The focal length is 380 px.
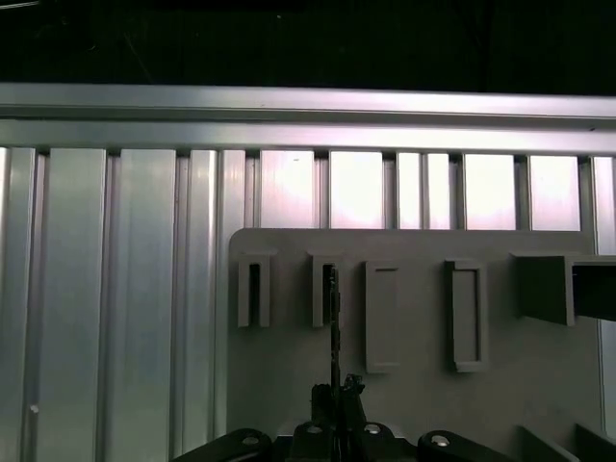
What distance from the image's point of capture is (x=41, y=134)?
0.212m

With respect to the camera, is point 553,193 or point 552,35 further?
point 552,35

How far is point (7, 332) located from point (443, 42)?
1180 mm

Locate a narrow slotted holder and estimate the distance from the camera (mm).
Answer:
(321, 289), 191 mm

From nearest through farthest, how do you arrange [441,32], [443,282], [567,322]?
[567,322] → [443,282] → [441,32]

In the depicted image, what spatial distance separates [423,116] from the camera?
8.77 inches

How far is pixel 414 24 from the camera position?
1065mm

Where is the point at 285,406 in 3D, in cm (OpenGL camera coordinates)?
(-1.2, -9.2, -20.4)

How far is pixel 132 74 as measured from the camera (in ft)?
3.348

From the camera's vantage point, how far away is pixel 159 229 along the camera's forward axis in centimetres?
21.1

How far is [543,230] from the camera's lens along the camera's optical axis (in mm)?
222

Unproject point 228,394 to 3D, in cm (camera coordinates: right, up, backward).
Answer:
(-4.3, -8.5, -20.4)

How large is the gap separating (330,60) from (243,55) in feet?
0.781

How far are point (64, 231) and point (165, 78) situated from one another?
95.3 cm

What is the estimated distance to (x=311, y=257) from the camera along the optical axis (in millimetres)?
207

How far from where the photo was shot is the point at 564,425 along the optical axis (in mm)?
210

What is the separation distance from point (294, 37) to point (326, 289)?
1.029 m

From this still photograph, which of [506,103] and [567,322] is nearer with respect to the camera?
[567,322]
